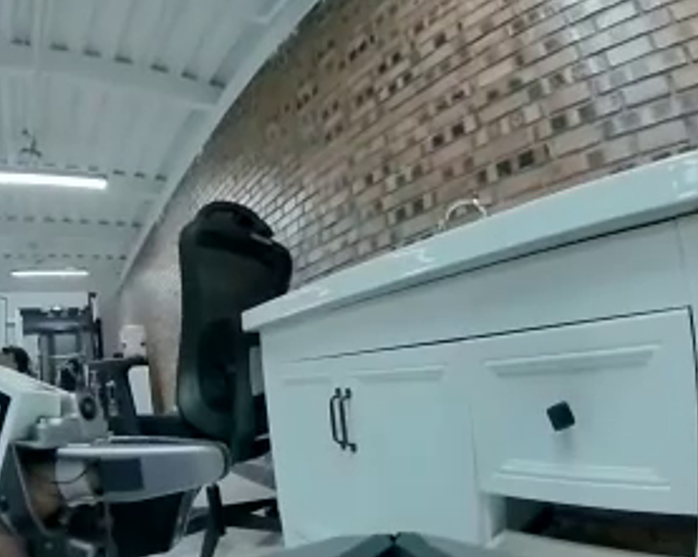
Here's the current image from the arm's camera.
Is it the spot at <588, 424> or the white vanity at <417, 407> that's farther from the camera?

white vanity at <417, 407>

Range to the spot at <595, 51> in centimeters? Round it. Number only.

77

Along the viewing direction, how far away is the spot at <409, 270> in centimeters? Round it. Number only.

55

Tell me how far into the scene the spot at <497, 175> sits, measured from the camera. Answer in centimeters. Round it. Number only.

99

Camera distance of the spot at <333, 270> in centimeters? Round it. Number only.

154

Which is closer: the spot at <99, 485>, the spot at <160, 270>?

spot at <99, 485>

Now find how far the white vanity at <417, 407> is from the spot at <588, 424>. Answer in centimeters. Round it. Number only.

27

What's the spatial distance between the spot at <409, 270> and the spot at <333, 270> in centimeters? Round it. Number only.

101

